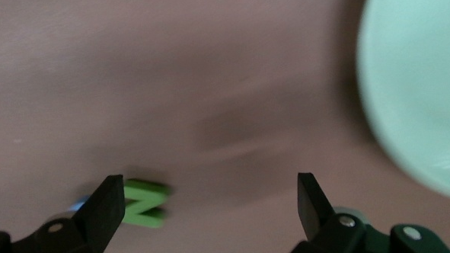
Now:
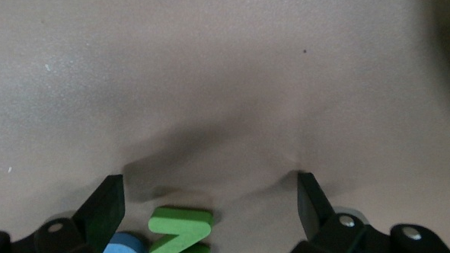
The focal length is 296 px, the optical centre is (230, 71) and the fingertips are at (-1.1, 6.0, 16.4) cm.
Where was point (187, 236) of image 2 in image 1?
[147, 202]
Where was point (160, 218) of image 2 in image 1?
[129, 187]
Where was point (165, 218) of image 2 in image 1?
[133, 188]
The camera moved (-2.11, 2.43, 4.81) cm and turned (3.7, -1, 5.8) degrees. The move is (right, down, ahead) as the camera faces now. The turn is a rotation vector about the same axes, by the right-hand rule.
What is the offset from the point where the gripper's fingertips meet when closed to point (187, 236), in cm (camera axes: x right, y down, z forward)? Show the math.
Match in image 1: (147, 202)
Lens distortion: small
Without the rotation = (147, 202) rotated by (-3.7, 1, -5.8) degrees = (165, 233)
Shift in x = 165 - 187 = -22 px
Pixels from centre = 165 - 230 = -65 px
Depth = (focal length × move right - pixels from centre × move ahead) / shift = (296 × (-2.11) - (-65) × 4.81) / (-22) = (-624.56 - (-312.65)) / (-22) = -311.91 / (-22) = 14.2 cm
Right of the camera = (x - centre x) × depth / focal length = (187 - 230) × 14.2 / 296 = -2.1 cm
Down from the camera = (y - centre y) × depth / focal length = (236 - 71) × 14.2 / 296 = 7.9 cm
From the fingertips = (right, down, depth) - fingertips = (-2.1, 7.9, 14.2) - (-1.1, 6.0, 16.4) = (-1.0, 1.9, -2.2) cm
If I closed now, would that point be between the fingertips? maybe
